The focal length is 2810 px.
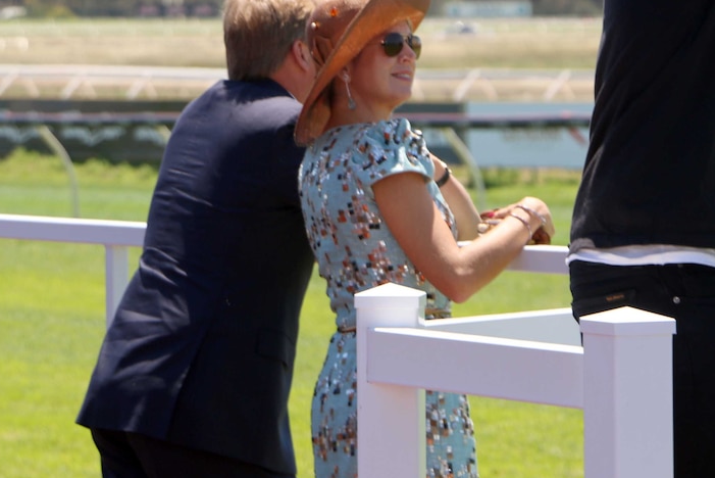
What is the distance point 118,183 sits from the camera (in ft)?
154

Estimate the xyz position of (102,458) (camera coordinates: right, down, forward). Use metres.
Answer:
(-0.50, 0.43, 5.47)

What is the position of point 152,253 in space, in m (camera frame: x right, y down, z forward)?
(-0.39, 0.03, 5.41)

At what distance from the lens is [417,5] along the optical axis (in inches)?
197

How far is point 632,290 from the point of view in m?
4.24

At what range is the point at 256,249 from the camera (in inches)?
209

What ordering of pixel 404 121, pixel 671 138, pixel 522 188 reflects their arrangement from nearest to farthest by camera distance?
pixel 671 138 < pixel 404 121 < pixel 522 188

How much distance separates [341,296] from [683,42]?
106 cm

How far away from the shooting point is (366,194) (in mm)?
4843

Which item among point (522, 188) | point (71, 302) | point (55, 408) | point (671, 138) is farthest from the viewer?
point (522, 188)

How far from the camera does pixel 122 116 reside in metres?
52.1

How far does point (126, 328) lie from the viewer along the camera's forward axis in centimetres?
537

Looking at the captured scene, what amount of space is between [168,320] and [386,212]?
0.62 m

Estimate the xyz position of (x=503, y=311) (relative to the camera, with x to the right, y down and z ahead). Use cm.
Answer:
(111, 55, 2142)

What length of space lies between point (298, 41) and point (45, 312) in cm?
1579

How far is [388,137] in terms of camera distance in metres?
4.87

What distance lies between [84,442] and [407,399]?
32.2 feet

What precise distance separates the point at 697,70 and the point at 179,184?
150cm

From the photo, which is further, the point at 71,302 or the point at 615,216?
the point at 71,302

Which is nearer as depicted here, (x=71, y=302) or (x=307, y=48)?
(x=307, y=48)

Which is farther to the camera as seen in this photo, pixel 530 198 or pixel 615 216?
pixel 530 198

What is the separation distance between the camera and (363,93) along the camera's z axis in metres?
5.10

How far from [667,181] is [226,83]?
1573 millimetres
